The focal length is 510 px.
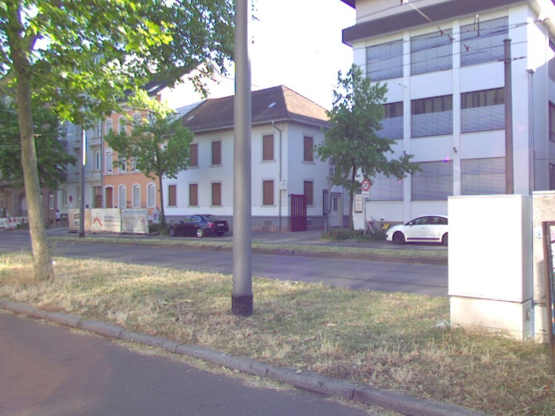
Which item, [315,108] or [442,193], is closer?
[442,193]

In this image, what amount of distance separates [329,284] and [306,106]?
107 feet

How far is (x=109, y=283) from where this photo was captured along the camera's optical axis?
9.04 m

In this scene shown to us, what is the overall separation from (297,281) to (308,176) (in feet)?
88.6

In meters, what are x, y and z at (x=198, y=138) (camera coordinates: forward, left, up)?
(42.71, 6.35, 5.57)

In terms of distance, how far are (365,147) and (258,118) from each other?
562 inches

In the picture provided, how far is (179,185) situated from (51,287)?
3584 centimetres

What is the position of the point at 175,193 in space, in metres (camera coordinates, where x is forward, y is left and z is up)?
(44.65, 8.55, 1.18)

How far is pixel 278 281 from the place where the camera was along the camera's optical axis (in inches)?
399

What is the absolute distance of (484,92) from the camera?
27.0 m

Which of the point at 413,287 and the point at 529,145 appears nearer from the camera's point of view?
the point at 413,287

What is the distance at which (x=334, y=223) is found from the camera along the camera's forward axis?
4087 cm

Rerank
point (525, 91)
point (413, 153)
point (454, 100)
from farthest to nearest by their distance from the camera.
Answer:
point (413, 153) → point (454, 100) → point (525, 91)

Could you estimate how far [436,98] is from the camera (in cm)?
2898

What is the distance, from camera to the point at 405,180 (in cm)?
2984

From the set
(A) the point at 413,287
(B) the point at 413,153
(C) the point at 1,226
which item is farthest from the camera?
(C) the point at 1,226

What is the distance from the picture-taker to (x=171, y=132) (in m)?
38.4

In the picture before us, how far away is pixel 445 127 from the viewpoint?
28.3 m

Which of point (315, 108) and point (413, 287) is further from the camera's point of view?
point (315, 108)

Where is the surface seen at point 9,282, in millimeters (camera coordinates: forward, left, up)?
(9908, 4819, -1304)

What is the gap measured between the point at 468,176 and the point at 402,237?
6.51 m

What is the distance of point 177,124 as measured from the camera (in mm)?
38294

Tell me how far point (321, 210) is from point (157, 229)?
1215 cm
